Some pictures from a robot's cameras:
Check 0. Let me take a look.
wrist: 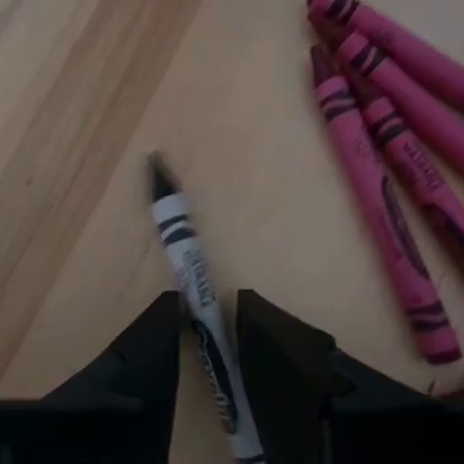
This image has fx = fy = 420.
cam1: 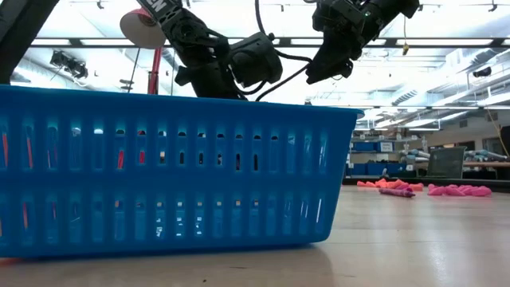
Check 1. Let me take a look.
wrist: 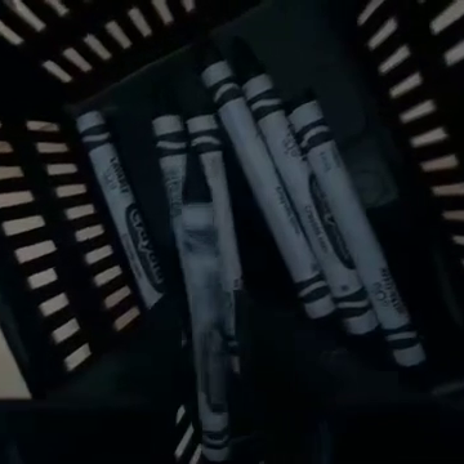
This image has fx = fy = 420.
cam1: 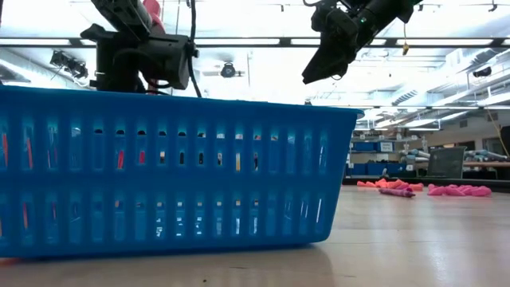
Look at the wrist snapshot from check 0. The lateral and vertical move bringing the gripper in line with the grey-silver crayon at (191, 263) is 0.006 m left and 0.014 m up.
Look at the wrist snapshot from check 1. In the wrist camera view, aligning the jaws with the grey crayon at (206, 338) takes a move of 0.001 m left and 0.010 m down.
